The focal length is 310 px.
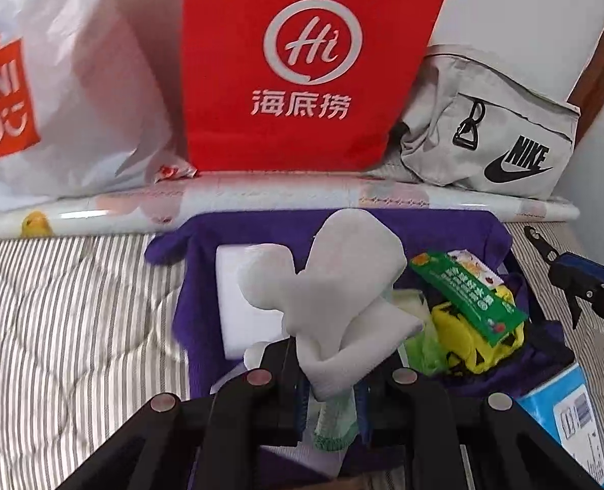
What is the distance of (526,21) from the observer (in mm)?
302

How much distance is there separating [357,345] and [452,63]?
0.343 m

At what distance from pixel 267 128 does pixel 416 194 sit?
171 millimetres

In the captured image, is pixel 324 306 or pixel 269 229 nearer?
pixel 324 306

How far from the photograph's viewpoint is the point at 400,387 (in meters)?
0.073

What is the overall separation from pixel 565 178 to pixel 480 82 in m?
0.458

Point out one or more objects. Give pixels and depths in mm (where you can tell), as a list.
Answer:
- green snack packet (466, 296): 253 mm
- white plastic bag (60, 77)
- blue-white pack (573, 418)
- red paper bag (304, 47): 230 mm

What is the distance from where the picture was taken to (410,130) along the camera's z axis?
340 mm

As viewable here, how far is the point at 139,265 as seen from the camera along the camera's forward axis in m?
0.254

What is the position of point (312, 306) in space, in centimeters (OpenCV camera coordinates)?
(0.4, 2.1, 10.4)

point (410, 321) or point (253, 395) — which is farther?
point (410, 321)

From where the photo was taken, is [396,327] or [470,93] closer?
[396,327]

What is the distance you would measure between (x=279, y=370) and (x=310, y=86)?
0.257 metres

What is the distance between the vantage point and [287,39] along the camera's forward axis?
0.727 ft

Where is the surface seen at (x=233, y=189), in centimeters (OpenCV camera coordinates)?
(-6.2, -4.9, 27.2)

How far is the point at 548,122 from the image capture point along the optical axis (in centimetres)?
32.1

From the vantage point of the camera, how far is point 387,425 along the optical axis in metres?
0.065

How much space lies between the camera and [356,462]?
15.8 centimetres
